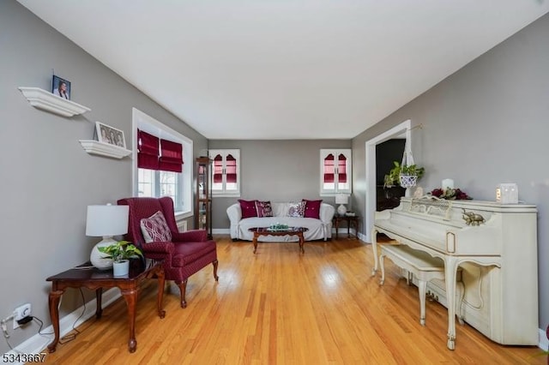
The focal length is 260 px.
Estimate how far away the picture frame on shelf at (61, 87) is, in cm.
209.8
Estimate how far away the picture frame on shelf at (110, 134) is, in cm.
271.5
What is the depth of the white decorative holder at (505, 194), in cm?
204.5
